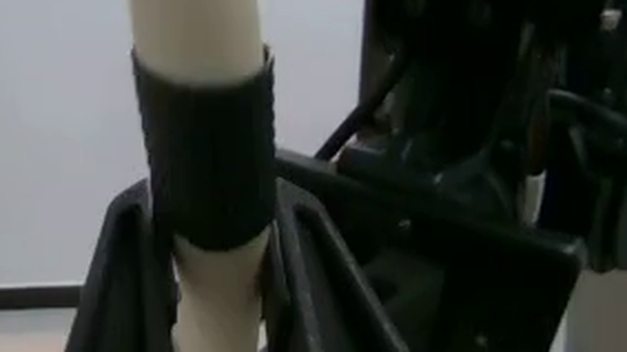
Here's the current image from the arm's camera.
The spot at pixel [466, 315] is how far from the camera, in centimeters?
About 22.3 cm.
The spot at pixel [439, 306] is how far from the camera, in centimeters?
About 22.5 cm.
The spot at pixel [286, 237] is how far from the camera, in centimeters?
About 10.5 cm.
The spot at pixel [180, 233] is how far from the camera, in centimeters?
About 10.3 cm.
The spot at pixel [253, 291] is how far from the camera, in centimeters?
About 11.0 cm.
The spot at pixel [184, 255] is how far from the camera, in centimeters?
About 10.4 cm.
